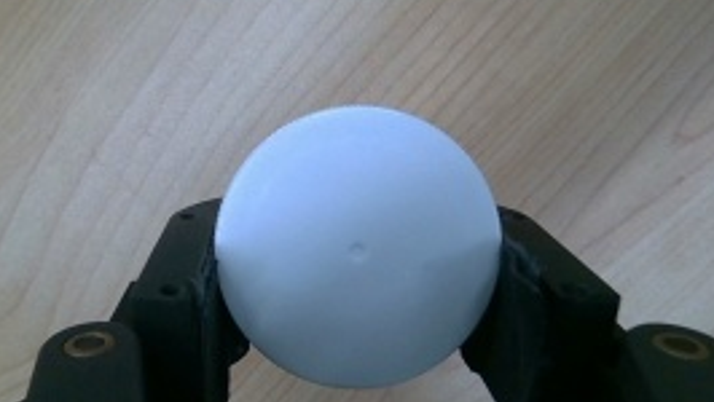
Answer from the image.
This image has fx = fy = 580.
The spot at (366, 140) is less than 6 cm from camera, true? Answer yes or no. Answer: no
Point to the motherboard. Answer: I can't tell, because I don't see any motherboard.
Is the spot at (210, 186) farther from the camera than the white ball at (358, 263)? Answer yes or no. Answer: yes
